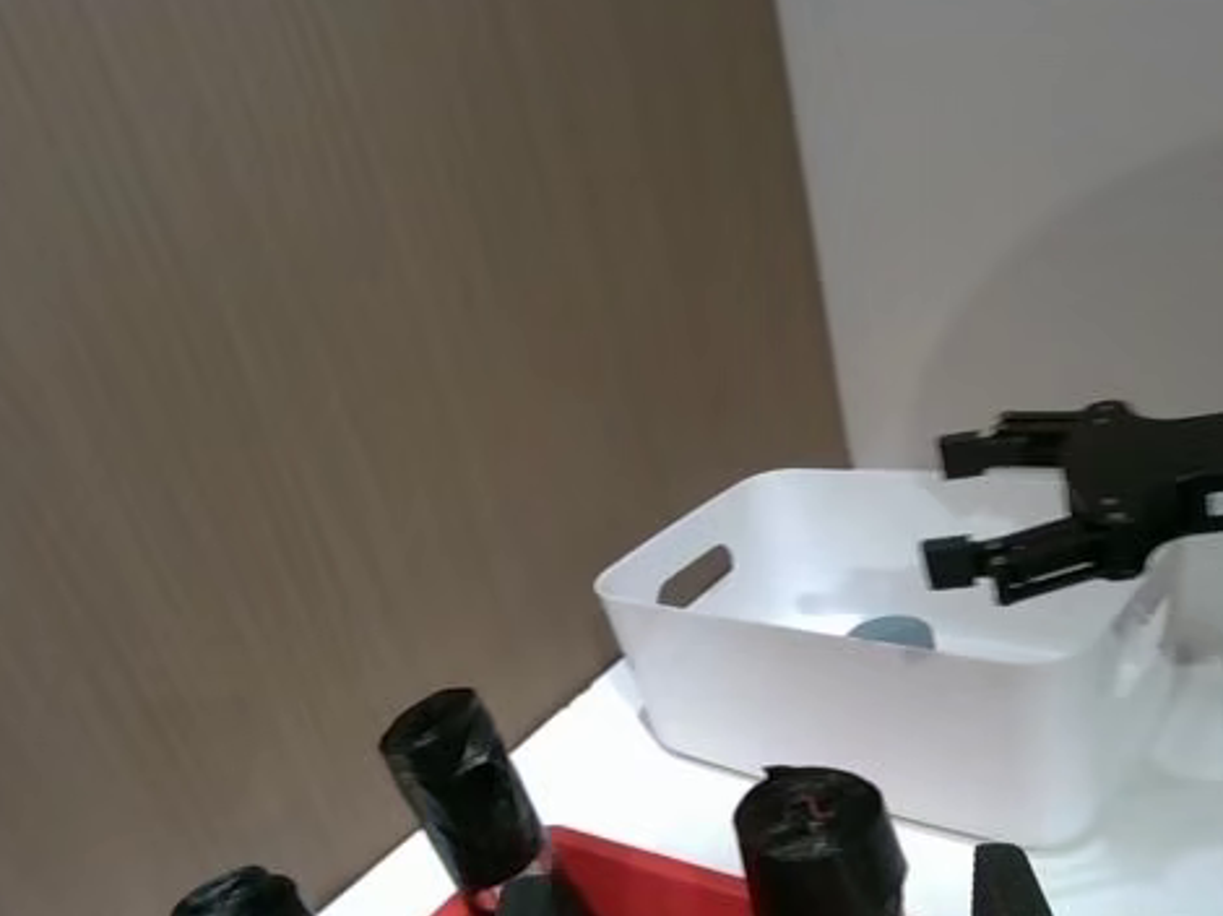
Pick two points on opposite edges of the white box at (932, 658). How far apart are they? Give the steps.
Actual size: about 29.9 cm
Opposite edges: (625, 658), (1169, 658)
Apparent size = 1169 - 625 = 544 px
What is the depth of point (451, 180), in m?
0.602
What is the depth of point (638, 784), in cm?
61.2
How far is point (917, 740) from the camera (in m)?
0.500
